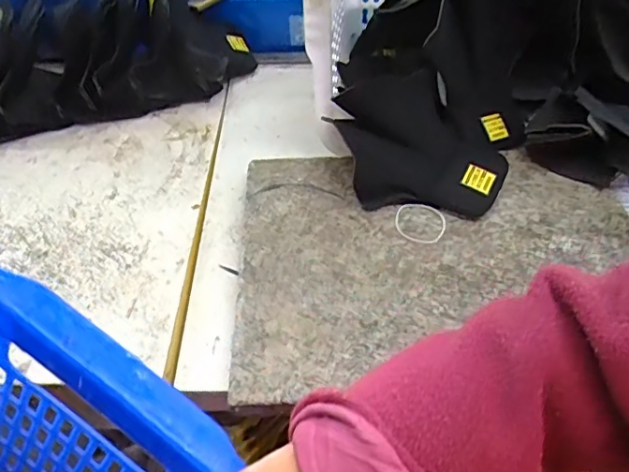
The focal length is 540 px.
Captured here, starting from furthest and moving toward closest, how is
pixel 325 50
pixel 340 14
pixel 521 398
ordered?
1. pixel 340 14
2. pixel 325 50
3. pixel 521 398

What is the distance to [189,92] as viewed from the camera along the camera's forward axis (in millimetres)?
739

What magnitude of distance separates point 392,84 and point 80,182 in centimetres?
37.6

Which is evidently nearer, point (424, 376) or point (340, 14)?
point (424, 376)

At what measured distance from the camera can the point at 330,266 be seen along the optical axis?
510mm

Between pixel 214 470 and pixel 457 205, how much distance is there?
367 mm

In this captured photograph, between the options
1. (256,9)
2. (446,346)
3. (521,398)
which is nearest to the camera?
(521,398)

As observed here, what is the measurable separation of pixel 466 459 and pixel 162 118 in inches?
23.94

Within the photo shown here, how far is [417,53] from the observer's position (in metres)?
0.68

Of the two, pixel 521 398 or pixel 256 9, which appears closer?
pixel 521 398

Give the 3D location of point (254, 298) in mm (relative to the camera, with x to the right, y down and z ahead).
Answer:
(-55, 56, 487)

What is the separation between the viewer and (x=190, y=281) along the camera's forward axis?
0.53 m

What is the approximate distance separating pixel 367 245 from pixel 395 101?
0.17 m

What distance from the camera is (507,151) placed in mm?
611

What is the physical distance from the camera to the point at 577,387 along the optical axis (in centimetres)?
26.0

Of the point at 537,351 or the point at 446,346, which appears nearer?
the point at 537,351

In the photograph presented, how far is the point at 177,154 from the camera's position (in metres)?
0.66

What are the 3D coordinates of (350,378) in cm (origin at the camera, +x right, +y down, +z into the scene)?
(2.9, 11.5, 43.2)

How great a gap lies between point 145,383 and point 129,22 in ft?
1.74

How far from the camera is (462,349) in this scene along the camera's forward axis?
0.917 ft

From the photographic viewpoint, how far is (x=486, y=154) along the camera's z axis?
0.59 metres

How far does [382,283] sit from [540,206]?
194mm

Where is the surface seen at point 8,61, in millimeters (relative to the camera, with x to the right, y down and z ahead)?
(-367, -210, 645)
